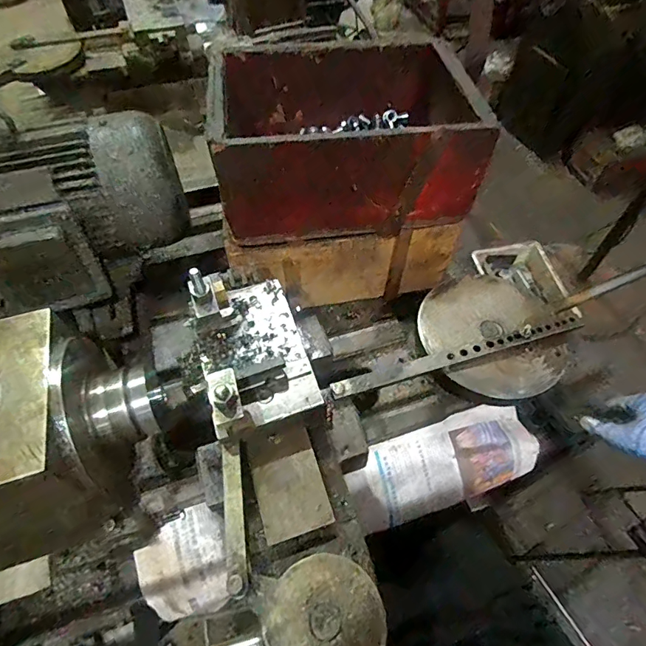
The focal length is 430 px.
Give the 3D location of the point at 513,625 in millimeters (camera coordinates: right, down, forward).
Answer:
(221, 351, 498)

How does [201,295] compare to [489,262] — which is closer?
[201,295]

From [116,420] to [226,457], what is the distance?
4.37 inches

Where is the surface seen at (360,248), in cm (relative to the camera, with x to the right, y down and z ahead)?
(5.8, -11.4, 65.4)

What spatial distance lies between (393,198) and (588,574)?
1.170 metres

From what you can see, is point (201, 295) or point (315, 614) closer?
point (315, 614)

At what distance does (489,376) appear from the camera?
525 mm

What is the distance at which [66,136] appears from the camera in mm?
563

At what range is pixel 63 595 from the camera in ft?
1.748

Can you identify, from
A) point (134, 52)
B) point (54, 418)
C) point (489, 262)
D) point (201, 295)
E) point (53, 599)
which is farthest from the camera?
point (134, 52)

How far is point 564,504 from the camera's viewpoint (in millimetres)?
1197

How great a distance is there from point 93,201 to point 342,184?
327 mm

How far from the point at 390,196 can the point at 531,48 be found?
7.623ft

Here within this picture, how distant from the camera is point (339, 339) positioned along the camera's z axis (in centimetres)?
57.4

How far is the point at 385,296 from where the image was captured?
75.7cm

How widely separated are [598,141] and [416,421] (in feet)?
7.480

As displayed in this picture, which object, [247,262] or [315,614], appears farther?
[247,262]

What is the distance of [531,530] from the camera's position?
121.7 cm

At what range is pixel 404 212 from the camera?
60.0 cm

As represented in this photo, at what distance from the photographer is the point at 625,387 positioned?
1702 mm

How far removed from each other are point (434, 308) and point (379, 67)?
1.292 feet

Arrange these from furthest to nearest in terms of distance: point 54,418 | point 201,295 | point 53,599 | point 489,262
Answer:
point 489,262 → point 53,599 → point 201,295 → point 54,418

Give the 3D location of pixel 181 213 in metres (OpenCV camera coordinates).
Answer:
(-0.208, -0.162, 0.637)
